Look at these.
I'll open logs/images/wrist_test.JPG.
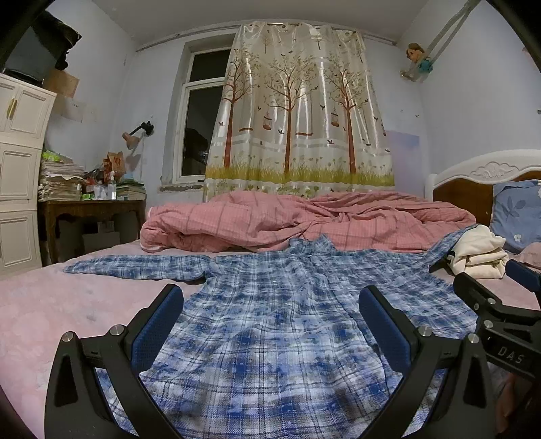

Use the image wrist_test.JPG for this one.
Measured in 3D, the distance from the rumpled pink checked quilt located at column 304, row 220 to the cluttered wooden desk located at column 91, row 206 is 126.8cm.
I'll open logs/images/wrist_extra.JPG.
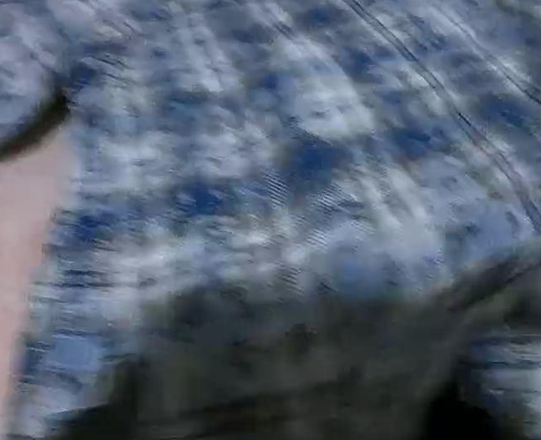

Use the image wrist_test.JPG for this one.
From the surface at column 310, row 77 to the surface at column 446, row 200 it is 139.1cm.
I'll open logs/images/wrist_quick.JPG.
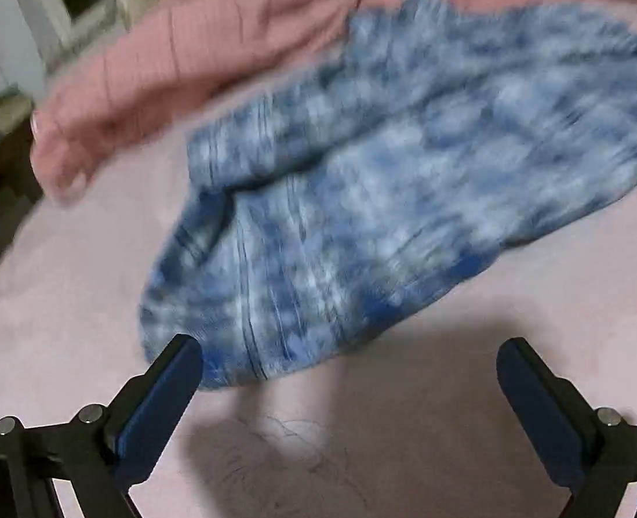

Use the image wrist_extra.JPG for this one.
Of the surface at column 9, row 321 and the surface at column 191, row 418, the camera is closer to the surface at column 191, row 418.
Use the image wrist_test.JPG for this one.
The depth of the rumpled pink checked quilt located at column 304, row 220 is 90.9cm.
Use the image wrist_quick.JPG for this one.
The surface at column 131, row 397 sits 7.9cm from the camera.
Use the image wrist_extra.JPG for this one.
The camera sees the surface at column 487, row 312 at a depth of 13.0cm.
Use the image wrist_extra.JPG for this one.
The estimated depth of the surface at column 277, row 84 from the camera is 21.8cm.
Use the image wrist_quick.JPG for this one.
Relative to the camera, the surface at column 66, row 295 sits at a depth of 27.9cm.
